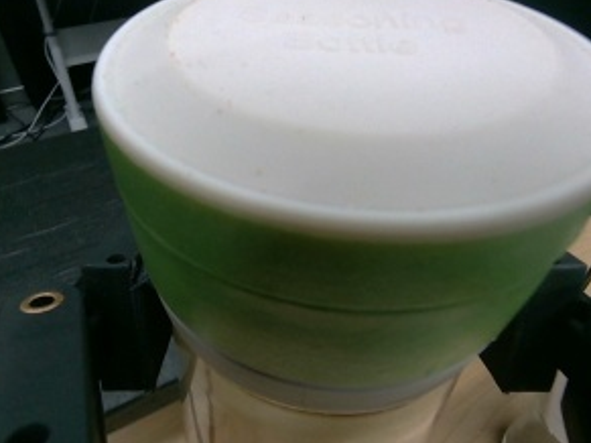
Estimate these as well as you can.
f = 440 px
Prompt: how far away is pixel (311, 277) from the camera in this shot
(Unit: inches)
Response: 1.9 in.

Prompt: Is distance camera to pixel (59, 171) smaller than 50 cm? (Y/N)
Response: Y.

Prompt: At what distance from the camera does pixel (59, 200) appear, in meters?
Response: 0.219 m.

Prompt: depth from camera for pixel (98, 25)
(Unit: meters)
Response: 1.660 m.

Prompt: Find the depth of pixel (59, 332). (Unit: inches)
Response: 2.5 in.

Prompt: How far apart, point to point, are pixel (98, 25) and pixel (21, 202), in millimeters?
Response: 1745 mm.

